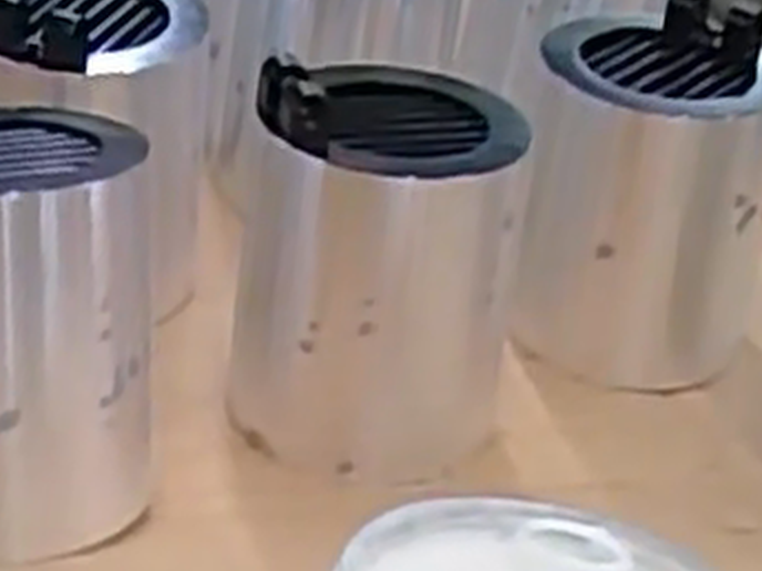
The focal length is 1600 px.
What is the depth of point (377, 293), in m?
0.47
